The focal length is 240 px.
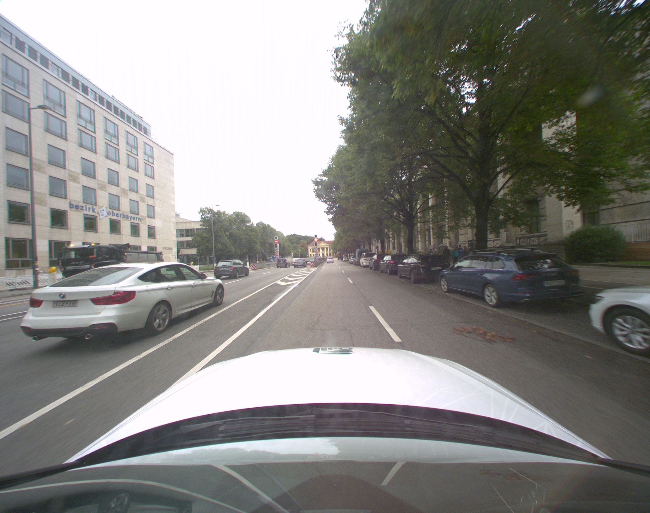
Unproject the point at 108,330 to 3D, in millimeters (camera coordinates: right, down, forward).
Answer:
(-3526, 1181, 3875)

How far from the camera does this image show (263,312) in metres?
6.68

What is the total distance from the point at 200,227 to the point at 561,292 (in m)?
70.4

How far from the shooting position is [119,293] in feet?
13.7

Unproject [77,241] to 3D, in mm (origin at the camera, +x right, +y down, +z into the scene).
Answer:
(-26215, -1447, 25274)

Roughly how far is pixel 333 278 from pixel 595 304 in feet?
45.3

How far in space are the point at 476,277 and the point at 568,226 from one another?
14275 mm

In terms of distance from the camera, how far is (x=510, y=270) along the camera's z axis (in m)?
6.04

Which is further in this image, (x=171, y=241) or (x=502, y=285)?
(x=171, y=241)

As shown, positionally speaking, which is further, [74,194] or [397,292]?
[74,194]

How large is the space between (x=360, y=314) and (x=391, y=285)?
20.7 ft

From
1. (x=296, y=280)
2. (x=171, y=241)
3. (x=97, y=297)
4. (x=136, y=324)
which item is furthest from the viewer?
(x=171, y=241)

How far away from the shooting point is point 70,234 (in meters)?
24.6

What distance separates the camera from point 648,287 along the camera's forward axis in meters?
3.38

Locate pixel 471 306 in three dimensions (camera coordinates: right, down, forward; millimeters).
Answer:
(4066, 1446, 6957)

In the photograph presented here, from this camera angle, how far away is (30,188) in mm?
21526

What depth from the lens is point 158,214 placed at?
123 feet

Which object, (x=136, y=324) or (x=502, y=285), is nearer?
(x=136, y=324)

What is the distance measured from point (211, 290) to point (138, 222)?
35.0 metres

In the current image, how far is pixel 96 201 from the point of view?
27.6 m

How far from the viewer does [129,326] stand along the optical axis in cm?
430

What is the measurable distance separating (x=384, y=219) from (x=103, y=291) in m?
24.5

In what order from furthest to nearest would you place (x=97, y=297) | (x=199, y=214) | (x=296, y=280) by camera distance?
(x=199, y=214), (x=296, y=280), (x=97, y=297)
